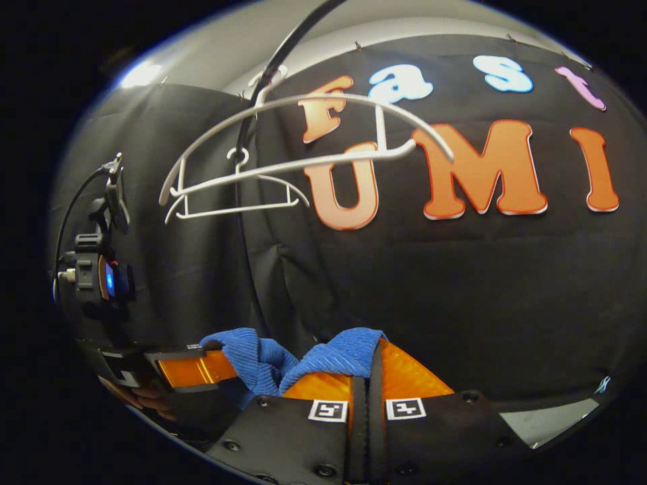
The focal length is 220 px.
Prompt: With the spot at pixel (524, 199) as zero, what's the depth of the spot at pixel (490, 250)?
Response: Roughly 0.097 metres farther from the camera.

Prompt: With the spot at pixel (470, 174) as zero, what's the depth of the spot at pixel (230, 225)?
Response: Roughly 0.491 metres farther from the camera.

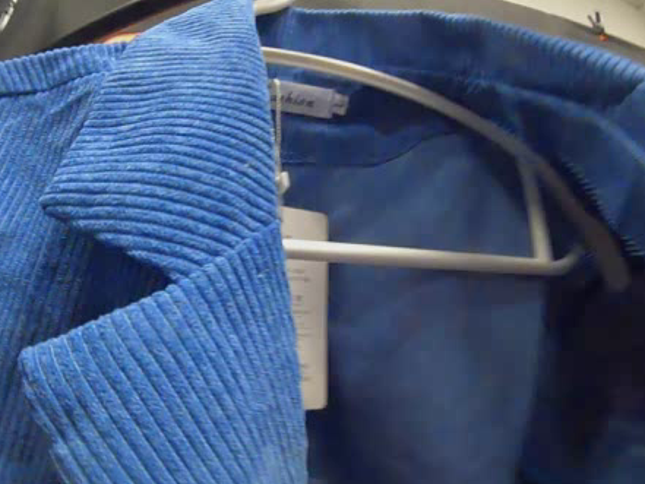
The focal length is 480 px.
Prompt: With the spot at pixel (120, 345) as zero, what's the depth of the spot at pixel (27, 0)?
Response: Roughly 0.844 metres farther from the camera.

